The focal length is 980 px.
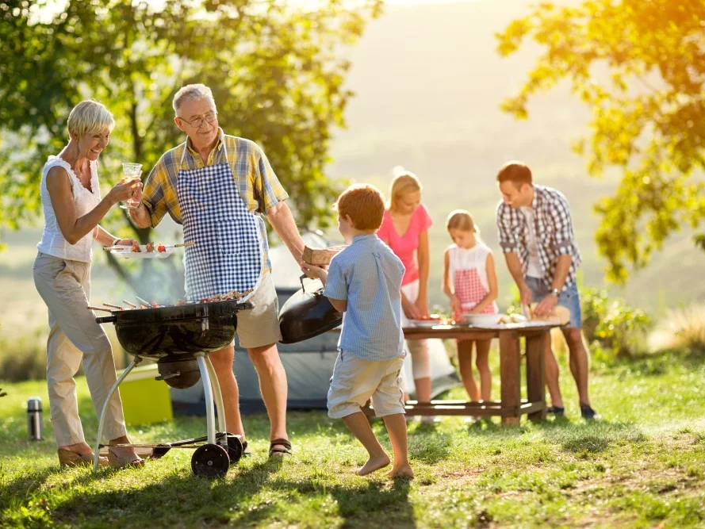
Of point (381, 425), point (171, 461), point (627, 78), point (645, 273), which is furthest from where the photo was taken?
point (645, 273)

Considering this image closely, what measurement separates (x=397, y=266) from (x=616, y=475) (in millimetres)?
1355

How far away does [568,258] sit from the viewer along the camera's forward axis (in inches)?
269

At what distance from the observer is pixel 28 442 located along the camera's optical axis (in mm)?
7621

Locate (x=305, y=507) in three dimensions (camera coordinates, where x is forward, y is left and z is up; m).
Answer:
(3.98, 0.19, -0.99)

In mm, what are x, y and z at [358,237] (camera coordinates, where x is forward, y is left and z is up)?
(4582, -26, 126)

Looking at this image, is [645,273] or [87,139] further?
[645,273]

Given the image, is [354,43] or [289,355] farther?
[354,43]

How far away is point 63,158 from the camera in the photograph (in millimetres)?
5032

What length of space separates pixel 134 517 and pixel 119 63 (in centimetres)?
1161

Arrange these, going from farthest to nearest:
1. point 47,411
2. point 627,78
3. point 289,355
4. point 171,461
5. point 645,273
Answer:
point 645,273 > point 627,78 > point 47,411 > point 289,355 > point 171,461

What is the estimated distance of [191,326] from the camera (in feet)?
15.1

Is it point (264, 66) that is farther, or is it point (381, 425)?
point (264, 66)

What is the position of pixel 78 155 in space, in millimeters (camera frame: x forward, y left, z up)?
(5024, 1411, 559)

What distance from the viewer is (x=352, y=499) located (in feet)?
13.5

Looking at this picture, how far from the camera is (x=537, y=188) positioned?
7003mm

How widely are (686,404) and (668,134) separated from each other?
17.9 feet

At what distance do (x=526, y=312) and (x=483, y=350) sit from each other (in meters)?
0.56

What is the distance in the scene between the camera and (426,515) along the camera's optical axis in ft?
12.7

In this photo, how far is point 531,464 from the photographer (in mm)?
4726

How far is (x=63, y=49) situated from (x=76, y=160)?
8.05 m

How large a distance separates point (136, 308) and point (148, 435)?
10.7 feet

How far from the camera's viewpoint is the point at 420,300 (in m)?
7.04
